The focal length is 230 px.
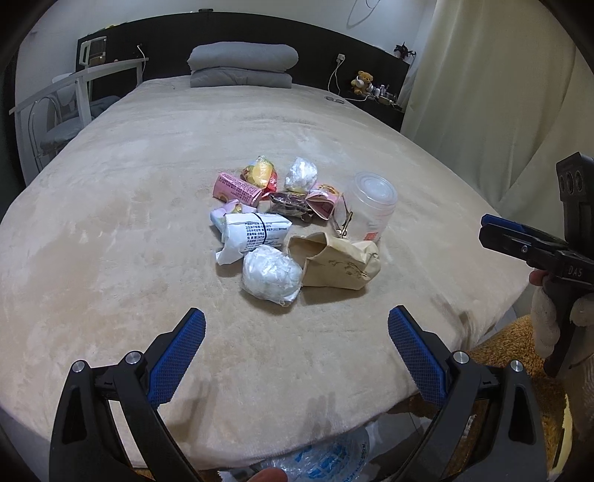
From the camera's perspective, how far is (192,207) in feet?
0.919

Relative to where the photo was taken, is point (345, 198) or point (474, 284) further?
point (474, 284)

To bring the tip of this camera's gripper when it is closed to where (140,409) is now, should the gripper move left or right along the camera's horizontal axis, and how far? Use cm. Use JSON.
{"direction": "left", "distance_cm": 5.0}

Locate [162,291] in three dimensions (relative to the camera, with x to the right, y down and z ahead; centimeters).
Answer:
(-13.6, 4.4, 19.8)

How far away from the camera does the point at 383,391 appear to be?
191 millimetres

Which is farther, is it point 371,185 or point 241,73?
point 241,73

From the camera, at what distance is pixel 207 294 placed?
21.3cm

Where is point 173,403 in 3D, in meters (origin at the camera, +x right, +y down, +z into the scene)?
(-0.103, 0.130, 0.136)

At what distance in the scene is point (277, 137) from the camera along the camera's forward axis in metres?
0.482

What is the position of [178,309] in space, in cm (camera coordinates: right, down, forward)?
(-11.4, 6.0, 19.3)

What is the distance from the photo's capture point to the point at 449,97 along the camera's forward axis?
1.184m

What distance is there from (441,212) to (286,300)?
0.453 metres

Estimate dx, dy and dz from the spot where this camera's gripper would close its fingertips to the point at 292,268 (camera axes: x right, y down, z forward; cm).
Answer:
(-0.4, -1.6, 7.5)

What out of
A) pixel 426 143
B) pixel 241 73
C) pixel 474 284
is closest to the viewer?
pixel 474 284

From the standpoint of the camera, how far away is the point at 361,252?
22.4 centimetres

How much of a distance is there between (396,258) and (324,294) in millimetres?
131

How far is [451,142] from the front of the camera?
1.268 meters

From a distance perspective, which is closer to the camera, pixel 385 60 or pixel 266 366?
pixel 266 366

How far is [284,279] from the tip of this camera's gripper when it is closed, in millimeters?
71

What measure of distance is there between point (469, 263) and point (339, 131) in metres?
0.520

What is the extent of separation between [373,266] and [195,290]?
186 mm

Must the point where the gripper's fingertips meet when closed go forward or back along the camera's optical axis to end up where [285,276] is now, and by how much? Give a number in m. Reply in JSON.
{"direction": "forward", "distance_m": 0.069}

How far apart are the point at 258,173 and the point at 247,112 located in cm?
37.3

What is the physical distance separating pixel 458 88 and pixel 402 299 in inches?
72.29

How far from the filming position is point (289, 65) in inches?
44.04

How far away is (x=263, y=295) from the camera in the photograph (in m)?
0.211

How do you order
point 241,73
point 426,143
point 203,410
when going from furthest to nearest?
point 426,143
point 241,73
point 203,410
